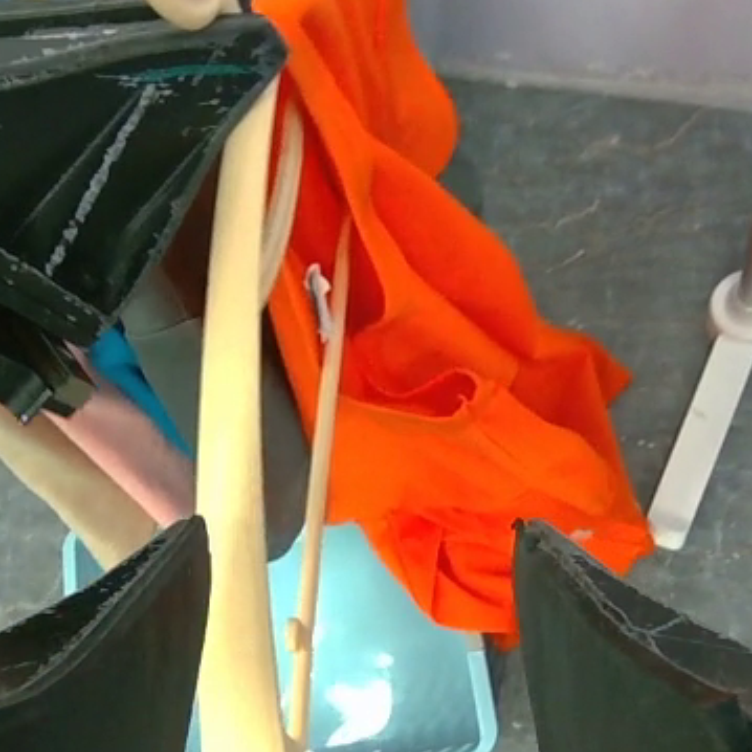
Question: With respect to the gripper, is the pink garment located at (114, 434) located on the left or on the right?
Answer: left

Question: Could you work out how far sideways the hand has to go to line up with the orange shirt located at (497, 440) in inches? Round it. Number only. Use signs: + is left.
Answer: -3

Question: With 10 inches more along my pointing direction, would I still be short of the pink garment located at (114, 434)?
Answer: no

